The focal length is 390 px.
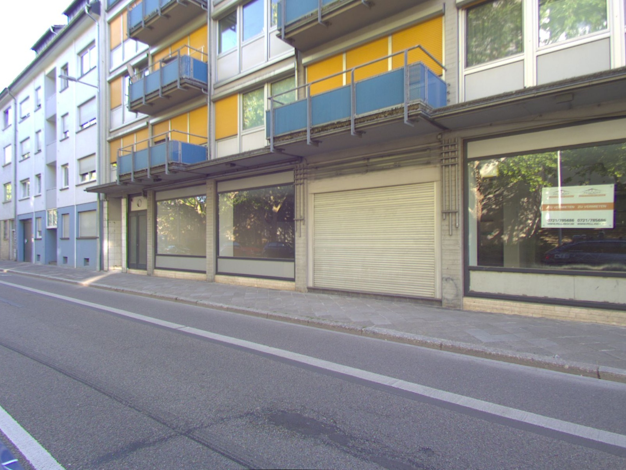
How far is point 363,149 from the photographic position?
30.7 ft

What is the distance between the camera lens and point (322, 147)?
938cm

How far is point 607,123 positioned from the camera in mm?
6660

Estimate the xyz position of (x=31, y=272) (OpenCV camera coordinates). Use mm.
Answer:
(-14838, 1908, 19672)

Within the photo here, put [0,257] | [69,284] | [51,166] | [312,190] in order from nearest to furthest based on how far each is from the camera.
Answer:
1. [312,190]
2. [69,284]
3. [51,166]
4. [0,257]

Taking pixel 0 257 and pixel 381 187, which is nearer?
pixel 381 187

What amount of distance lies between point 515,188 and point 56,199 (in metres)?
23.5

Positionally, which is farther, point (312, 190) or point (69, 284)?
point (69, 284)

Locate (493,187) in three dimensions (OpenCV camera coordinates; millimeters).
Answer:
(5564, -1440, 12465)

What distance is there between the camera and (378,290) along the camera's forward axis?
924 cm

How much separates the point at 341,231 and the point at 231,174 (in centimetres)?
440

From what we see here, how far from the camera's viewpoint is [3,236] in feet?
98.2

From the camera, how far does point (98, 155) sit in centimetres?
1790

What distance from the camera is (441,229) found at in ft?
27.3

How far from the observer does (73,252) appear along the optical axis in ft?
67.2

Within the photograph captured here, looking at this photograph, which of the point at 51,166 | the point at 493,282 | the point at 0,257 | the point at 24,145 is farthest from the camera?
the point at 0,257

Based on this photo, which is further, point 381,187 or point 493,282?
point 381,187

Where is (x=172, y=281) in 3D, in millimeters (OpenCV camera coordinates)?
(-5130, 1632, 13920)

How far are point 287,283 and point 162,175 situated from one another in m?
5.69

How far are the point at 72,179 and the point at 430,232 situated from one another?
19.9m

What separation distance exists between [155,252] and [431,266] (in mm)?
11257

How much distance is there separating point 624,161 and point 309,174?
6809 mm

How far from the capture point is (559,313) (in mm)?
7062
